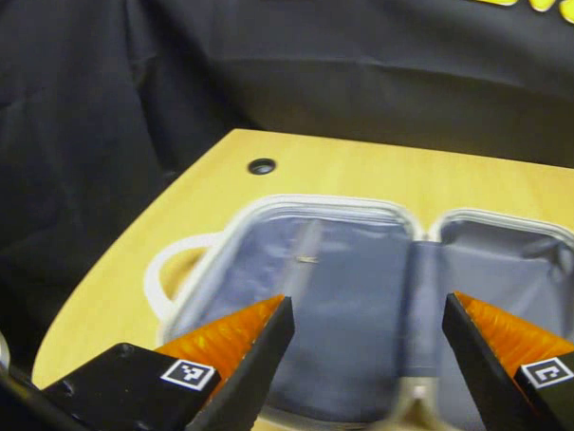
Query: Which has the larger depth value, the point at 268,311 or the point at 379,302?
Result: The point at 379,302 lies farther out.
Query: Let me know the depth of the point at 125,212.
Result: 27.1 inches from the camera.
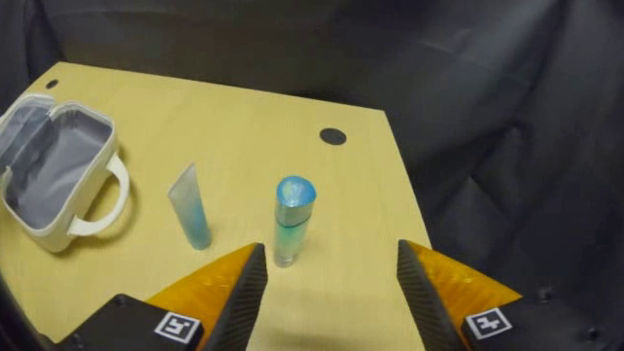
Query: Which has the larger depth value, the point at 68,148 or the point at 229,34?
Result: The point at 229,34 lies farther out.
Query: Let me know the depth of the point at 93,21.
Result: 22.6 inches from the camera.
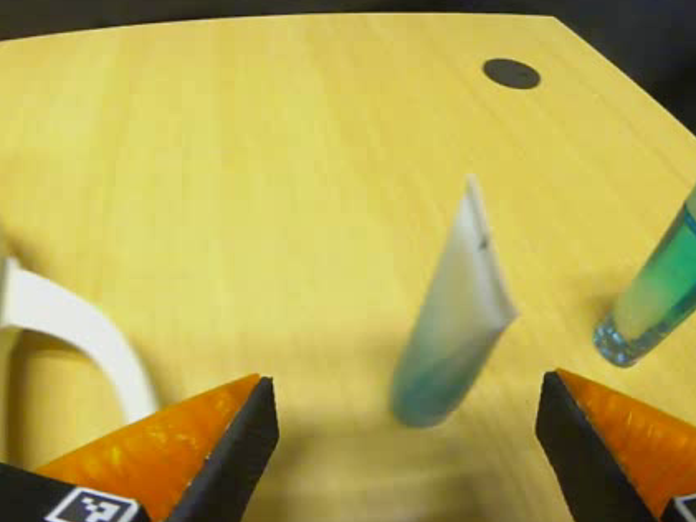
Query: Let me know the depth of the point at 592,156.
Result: 13.7 inches from the camera.
